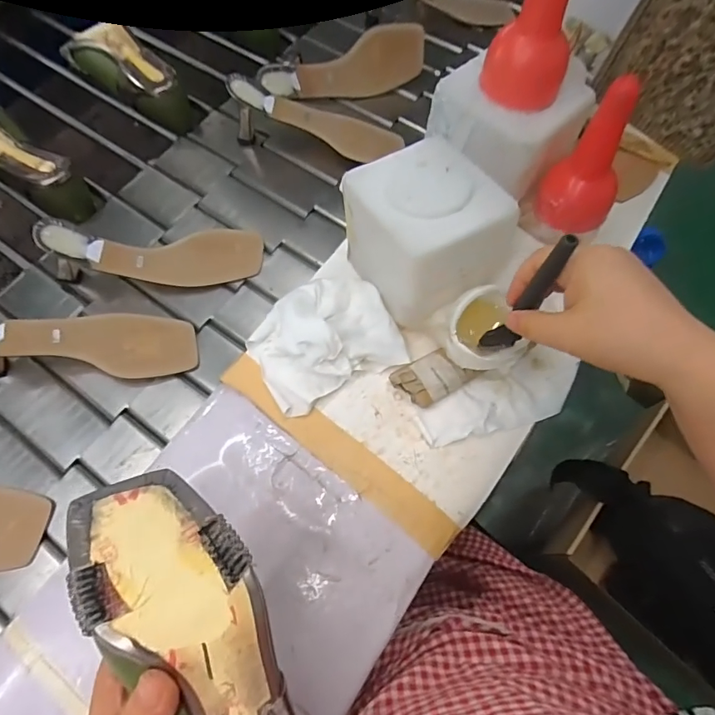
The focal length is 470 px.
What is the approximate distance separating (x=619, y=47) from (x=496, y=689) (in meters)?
0.634

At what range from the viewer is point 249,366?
1.435ft

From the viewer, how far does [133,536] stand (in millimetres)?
259

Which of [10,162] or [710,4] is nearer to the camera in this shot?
[710,4]

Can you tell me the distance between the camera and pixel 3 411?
48.3 cm

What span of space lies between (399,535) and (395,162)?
0.311 meters

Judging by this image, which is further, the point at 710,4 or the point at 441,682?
the point at 710,4

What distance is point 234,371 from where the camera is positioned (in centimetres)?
44.0

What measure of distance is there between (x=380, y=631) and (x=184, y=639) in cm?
18.6

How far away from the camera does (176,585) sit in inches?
9.57

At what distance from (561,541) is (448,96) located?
0.520 meters

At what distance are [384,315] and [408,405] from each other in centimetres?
8.8

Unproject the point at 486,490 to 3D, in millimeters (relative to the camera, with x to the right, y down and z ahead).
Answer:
(113, 116, 409)

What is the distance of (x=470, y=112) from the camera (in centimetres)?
43.5

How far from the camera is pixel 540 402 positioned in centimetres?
42.7

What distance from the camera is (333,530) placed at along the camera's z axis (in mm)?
386

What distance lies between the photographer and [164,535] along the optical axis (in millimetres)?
261

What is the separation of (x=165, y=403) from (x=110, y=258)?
6.99 inches

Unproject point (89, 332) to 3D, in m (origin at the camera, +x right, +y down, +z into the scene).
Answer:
(-0.281, -0.027, 0.490)

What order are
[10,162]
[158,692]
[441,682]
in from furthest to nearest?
1. [10,162]
2. [441,682]
3. [158,692]

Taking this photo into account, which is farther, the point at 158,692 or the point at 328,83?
the point at 328,83

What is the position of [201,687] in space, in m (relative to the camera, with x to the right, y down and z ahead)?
(-0.077, 0.164, 0.231)

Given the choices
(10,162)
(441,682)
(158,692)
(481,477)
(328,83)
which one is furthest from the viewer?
(328,83)
